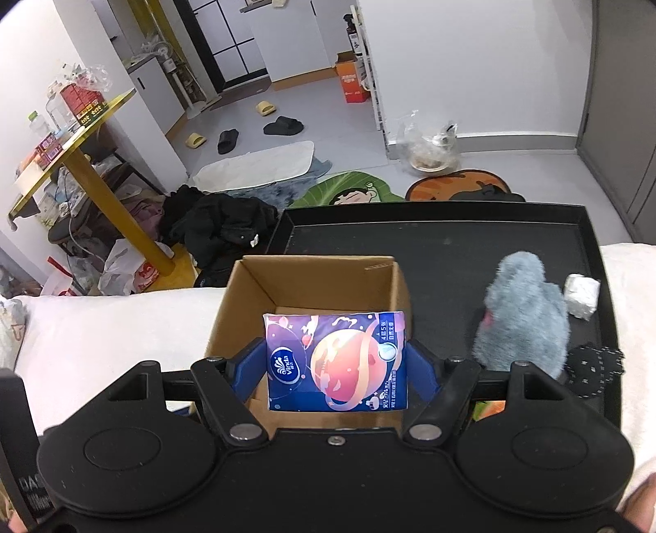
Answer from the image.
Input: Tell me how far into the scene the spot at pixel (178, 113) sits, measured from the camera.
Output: Estimated at 85.6 inches.
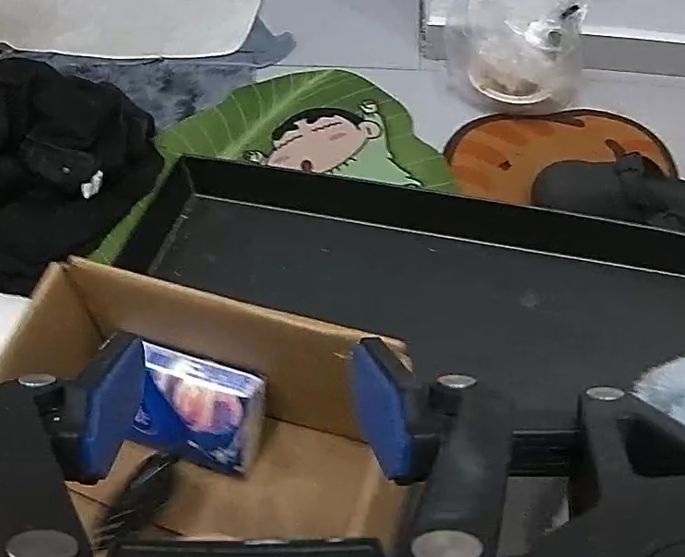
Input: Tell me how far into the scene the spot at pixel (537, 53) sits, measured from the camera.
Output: Estimated at 41.3 inches.
